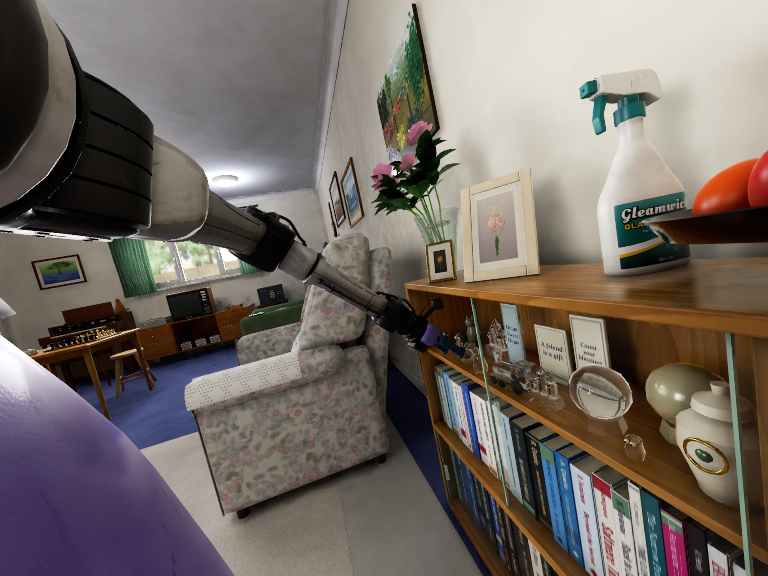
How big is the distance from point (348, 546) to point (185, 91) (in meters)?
2.92

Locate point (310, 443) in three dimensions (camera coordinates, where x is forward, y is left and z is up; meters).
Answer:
(1.182, 0.303, -0.640)

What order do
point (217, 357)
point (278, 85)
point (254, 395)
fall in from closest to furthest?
point (254, 395) < point (278, 85) < point (217, 357)

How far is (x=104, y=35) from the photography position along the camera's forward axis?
5.156ft

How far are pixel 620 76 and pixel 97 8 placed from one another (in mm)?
2312

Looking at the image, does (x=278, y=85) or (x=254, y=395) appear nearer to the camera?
(x=254, y=395)

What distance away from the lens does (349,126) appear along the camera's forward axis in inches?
84.77

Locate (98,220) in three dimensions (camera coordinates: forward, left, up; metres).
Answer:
(0.179, 0.178, 0.042)

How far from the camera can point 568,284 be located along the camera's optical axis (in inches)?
16.85

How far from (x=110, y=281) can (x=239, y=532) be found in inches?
201.65

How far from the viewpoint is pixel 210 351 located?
4645 mm

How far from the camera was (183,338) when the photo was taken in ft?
14.94

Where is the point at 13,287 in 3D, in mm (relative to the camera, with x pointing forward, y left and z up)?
(4162, 5370, 7)

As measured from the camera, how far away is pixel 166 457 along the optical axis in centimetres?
171.7

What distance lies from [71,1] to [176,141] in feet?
4.85

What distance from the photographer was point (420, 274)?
1.48 meters

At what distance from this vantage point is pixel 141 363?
312.4 centimetres

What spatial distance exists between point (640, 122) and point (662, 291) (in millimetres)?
239

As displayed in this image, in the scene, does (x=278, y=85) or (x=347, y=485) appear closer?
(x=347, y=485)

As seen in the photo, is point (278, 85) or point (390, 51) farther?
point (278, 85)

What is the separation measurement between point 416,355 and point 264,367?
101.0 cm

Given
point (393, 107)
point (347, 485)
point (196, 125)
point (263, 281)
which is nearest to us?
point (347, 485)

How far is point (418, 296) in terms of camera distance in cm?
93.8
